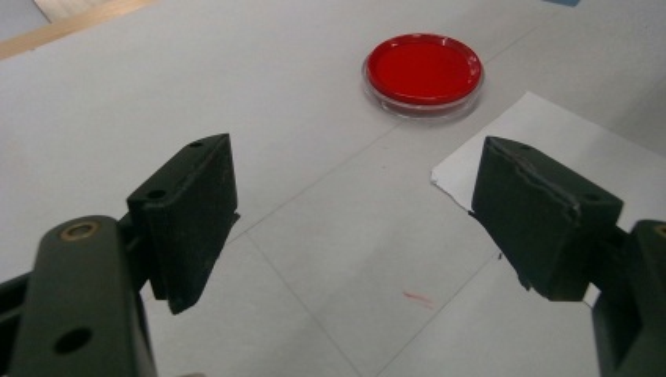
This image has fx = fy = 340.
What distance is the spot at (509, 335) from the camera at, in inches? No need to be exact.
6 in
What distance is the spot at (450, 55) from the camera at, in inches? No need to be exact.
9 in
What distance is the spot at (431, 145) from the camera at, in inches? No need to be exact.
8 in
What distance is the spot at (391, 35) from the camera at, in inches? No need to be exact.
11 in
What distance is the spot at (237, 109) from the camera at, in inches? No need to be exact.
9 in
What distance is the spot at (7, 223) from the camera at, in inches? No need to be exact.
7 in
